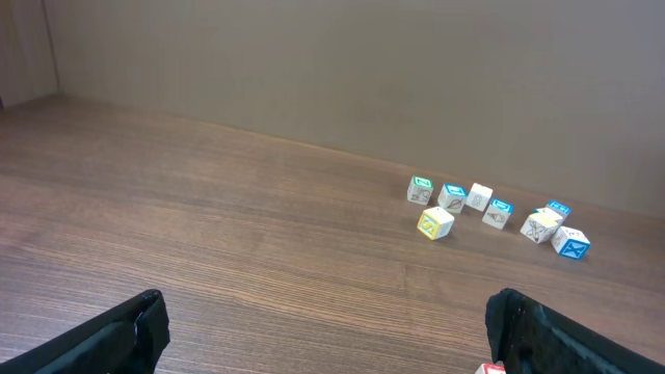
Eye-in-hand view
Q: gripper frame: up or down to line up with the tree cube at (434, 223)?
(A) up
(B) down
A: (B)
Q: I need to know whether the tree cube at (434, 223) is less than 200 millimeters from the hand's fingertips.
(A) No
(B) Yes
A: (A)
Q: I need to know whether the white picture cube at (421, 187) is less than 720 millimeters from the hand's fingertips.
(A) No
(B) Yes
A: (B)
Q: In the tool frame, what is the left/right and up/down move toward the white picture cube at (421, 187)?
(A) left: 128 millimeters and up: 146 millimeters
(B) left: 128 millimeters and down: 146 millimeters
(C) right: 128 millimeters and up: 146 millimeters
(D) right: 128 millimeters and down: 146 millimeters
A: (D)
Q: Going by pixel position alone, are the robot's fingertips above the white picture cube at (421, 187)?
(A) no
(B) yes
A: (A)
